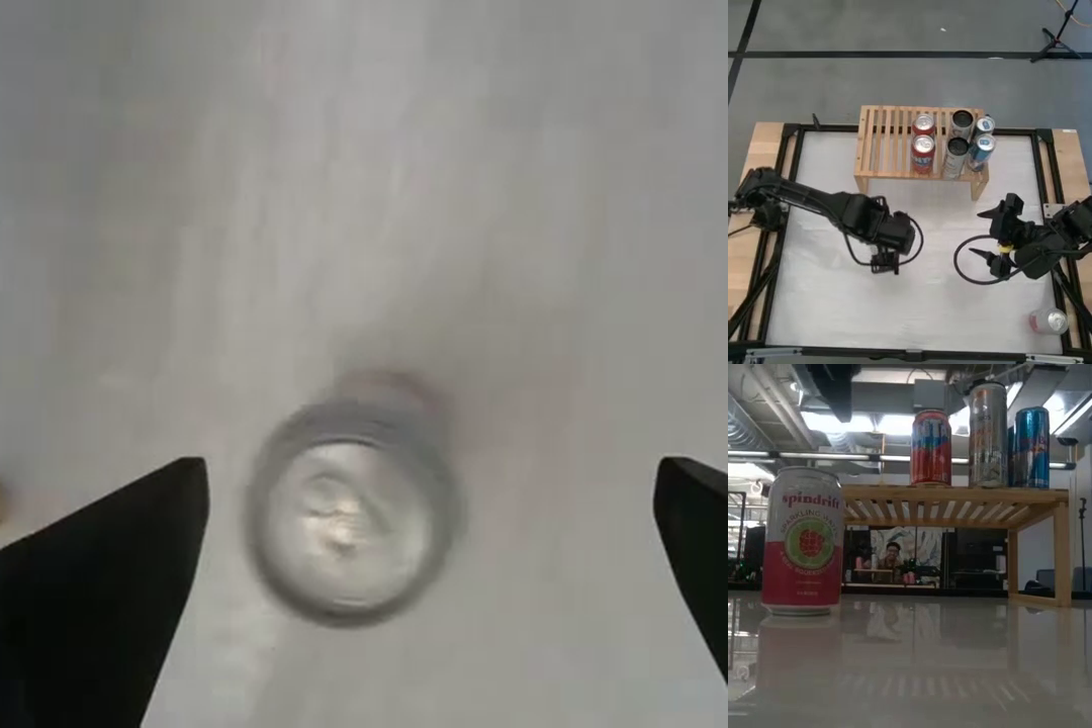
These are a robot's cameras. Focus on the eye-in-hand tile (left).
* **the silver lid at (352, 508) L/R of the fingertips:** left
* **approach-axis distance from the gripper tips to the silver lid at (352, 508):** 6.8 centimetres
